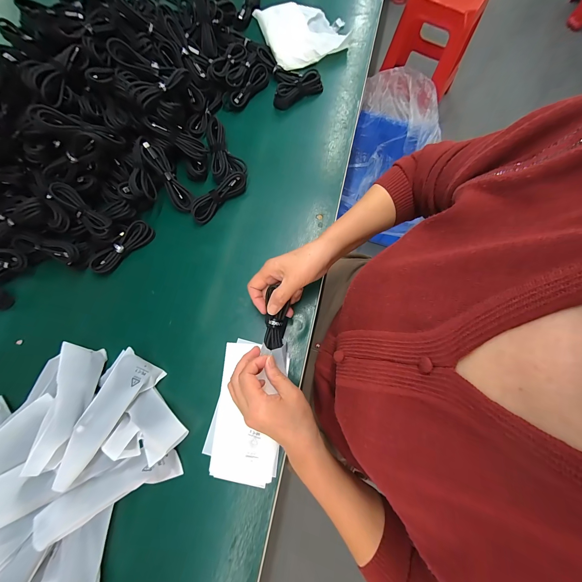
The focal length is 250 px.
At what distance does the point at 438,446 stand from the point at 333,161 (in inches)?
18.88

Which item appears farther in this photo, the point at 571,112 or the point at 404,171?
the point at 404,171

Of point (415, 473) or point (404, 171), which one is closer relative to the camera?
point (415, 473)

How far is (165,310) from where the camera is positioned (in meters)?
0.405

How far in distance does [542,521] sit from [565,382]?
7.1 cm

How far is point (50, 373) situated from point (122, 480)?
7.03 inches

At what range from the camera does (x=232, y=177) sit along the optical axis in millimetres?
436

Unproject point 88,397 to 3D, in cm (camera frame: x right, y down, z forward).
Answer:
(-26.8, 14.1, 33.0)

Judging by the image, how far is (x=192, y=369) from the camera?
0.378 meters

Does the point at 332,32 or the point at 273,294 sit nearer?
the point at 273,294

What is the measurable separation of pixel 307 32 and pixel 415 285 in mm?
681

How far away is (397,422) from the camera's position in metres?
0.198

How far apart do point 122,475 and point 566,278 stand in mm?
475

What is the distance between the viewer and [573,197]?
0.165m

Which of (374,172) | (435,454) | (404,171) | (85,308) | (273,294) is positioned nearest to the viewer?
(435,454)

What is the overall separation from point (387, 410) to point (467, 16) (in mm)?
1991

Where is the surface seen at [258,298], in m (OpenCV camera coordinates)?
(-0.046, 0.011, 0.353)

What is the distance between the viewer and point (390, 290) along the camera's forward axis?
236 millimetres

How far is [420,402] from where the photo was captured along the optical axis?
0.621 ft

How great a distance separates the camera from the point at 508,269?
17.0 cm

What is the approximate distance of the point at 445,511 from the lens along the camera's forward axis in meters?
0.166

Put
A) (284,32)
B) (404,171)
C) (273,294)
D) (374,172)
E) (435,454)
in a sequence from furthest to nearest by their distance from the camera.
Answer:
(374,172), (284,32), (404,171), (273,294), (435,454)

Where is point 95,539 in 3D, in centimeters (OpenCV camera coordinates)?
(-23.8, 30.3, 30.4)
